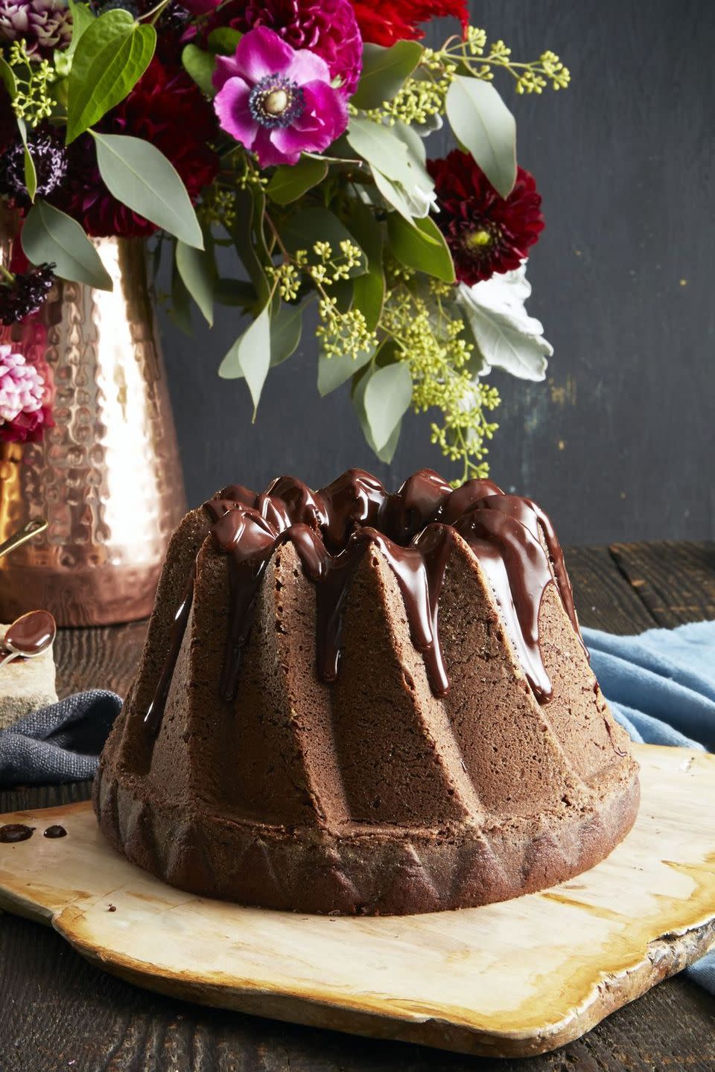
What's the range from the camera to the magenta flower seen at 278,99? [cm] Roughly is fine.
112 centimetres.

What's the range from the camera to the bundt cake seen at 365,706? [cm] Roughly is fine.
90 centimetres.

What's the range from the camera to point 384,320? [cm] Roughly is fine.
130 centimetres.

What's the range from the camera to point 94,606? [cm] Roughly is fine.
126 centimetres.

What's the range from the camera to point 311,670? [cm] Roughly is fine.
90 centimetres.

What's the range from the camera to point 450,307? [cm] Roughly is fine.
131 centimetres.

